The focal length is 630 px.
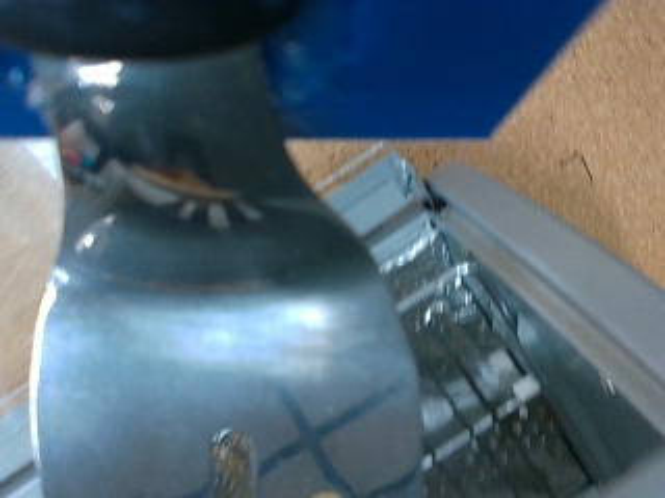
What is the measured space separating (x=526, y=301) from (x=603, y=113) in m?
0.205

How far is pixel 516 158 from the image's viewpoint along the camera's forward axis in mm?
359

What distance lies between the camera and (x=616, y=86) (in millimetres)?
357

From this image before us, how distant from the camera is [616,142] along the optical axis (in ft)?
1.210

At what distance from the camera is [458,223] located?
240mm

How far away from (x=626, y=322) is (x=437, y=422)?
0.159 metres

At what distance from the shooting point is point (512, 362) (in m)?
0.309

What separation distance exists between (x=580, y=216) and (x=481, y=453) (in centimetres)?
16.3

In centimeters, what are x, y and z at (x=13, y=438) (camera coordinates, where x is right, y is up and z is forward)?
(-15.2, -8.9, 29.5)

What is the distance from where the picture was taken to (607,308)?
0.573 feet

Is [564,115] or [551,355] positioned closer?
[551,355]

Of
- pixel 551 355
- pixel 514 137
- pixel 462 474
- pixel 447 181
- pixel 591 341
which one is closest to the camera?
pixel 591 341

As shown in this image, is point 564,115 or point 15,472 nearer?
point 15,472

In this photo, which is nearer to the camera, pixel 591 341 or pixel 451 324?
pixel 591 341

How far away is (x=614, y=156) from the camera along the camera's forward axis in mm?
372

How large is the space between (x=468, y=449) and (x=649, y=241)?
19.4cm

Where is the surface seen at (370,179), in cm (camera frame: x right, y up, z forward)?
(1.2, 2.9, 27.2)

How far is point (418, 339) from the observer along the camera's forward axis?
0.299m

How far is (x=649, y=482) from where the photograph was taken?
14.3 cm

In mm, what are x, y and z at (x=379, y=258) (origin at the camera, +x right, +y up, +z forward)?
(15, -5, 265)

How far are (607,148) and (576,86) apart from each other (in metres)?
0.044

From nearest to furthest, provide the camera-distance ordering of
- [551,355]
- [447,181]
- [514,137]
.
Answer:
[551,355], [447,181], [514,137]

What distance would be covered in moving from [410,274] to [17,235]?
0.632 ft
